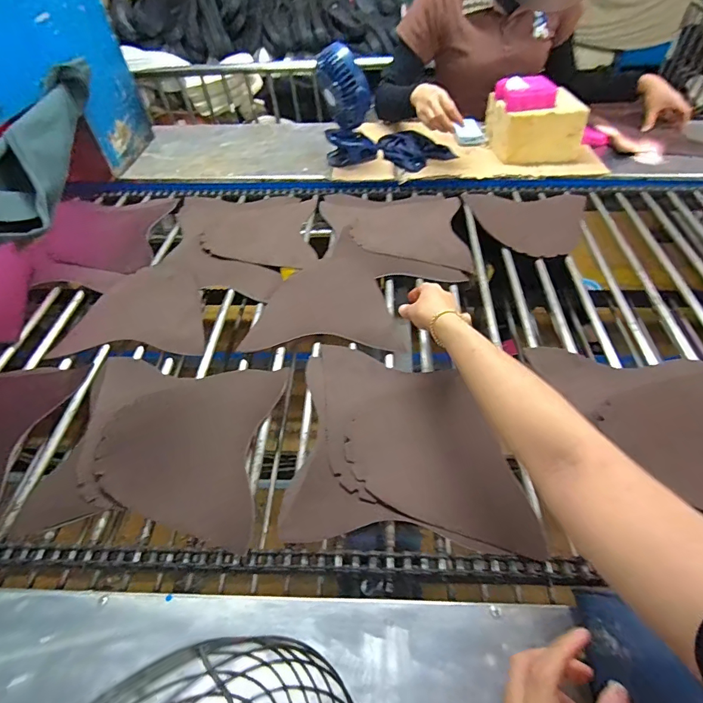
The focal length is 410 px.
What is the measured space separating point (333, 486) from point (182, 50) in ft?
5.169

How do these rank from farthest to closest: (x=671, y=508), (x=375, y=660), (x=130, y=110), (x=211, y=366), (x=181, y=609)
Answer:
(x=130, y=110) → (x=211, y=366) → (x=181, y=609) → (x=375, y=660) → (x=671, y=508)

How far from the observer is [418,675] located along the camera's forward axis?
354mm

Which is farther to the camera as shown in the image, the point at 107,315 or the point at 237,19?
the point at 237,19

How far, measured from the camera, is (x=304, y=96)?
4.748 ft

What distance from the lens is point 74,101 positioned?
87.5cm

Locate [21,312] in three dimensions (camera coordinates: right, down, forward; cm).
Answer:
(-56.9, -6.2, 74.3)

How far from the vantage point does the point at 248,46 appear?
146.1 centimetres

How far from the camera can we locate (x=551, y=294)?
0.728 metres

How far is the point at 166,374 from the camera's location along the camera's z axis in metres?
0.634

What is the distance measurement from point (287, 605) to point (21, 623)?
25.9 centimetres

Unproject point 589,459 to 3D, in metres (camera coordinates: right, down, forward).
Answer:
(0.178, 0.082, 0.296)

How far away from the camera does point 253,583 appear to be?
42.9 cm

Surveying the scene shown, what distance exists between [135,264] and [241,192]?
31.9 cm

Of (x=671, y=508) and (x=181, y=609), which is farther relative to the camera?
(x=181, y=609)

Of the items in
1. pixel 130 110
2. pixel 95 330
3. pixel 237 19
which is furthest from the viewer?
pixel 237 19

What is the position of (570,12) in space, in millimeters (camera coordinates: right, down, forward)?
(545, -832, 1082)

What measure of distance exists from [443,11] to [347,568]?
47.25 inches

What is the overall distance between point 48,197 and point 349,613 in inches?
30.20

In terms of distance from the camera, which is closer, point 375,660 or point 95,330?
point 375,660

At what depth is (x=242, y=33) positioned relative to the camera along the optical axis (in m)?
1.469

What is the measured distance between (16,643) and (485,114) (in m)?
1.306

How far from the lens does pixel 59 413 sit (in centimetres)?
59.8
